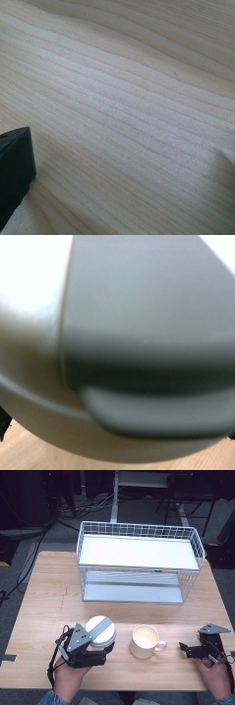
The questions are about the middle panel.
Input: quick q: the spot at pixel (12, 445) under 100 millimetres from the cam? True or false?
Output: False
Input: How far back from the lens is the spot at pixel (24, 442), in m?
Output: Somewhere near 0.190 metres.
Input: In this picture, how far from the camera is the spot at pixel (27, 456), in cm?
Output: The camera is 18.2 centimetres from the spot at pixel (27, 456).
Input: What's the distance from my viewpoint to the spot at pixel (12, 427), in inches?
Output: Approximately 7.8 inches.
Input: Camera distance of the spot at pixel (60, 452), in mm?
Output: That's 190 millimetres.
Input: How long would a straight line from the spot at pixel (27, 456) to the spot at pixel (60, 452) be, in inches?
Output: The distance is about 1.1 inches.
